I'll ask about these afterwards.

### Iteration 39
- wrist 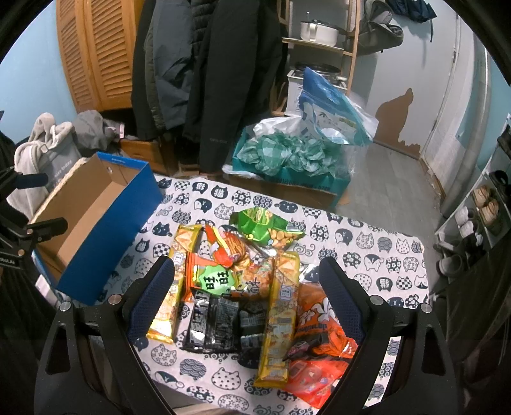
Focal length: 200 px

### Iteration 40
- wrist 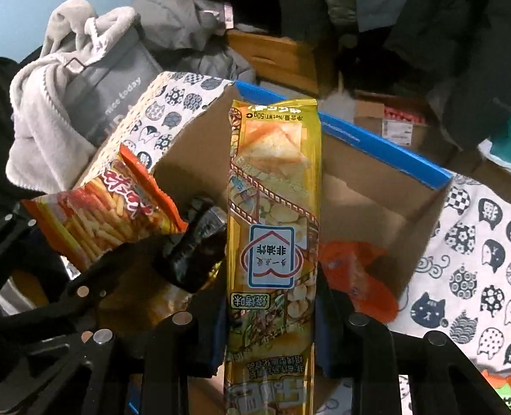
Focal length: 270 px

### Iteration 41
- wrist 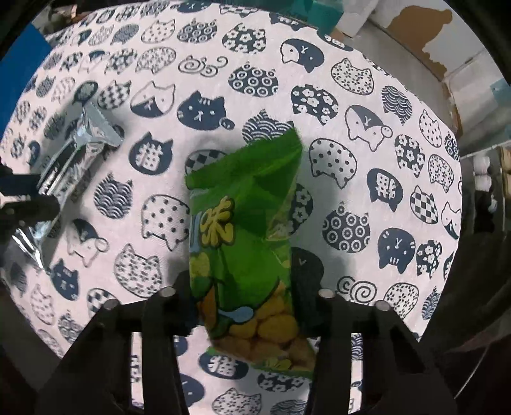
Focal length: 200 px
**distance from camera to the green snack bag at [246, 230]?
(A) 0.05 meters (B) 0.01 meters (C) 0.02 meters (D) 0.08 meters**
D

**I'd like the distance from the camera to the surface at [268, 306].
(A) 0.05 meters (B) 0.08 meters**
B

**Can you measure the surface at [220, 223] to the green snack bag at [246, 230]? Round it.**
0.01 meters

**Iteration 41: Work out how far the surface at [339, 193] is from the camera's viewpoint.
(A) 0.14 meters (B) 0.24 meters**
A

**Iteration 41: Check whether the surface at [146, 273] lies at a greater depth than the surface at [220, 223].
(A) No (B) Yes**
B

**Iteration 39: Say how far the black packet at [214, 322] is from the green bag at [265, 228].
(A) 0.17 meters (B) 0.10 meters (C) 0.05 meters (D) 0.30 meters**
A

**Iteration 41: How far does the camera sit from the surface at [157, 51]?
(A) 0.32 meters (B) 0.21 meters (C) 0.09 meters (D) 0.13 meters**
D

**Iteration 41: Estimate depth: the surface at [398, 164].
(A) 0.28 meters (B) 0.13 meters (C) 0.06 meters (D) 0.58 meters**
B

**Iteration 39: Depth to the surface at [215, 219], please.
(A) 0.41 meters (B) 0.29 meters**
A

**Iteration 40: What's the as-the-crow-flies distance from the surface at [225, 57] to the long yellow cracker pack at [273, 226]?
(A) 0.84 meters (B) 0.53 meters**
A

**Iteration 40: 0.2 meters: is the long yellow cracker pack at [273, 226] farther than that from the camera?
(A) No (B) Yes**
A

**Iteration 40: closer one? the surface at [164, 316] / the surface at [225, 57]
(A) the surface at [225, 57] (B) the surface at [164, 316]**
B

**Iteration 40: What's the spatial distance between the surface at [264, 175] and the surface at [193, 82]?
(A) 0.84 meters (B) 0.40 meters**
B

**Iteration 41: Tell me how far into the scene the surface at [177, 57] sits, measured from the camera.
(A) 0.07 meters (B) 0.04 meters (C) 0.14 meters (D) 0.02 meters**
C

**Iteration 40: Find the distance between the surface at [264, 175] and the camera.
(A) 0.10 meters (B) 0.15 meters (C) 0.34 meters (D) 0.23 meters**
A

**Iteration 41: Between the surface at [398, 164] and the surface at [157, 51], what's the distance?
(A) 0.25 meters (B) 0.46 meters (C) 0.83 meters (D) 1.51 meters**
A

